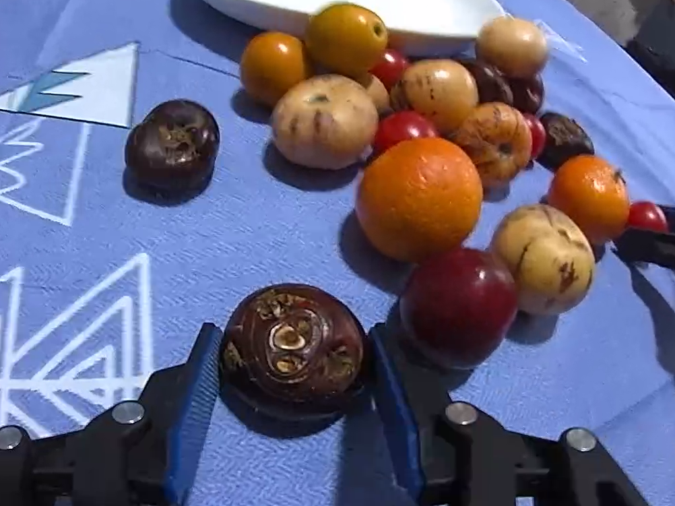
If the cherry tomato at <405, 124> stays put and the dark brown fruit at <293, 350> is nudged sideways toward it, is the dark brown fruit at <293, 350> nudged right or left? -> Right
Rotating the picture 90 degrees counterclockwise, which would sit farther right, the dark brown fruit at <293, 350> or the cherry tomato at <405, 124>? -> The dark brown fruit
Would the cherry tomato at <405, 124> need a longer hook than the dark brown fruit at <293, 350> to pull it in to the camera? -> Yes
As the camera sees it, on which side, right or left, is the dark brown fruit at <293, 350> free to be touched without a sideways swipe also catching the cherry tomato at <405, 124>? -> Left
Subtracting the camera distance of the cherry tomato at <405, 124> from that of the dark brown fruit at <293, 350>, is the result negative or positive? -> Negative
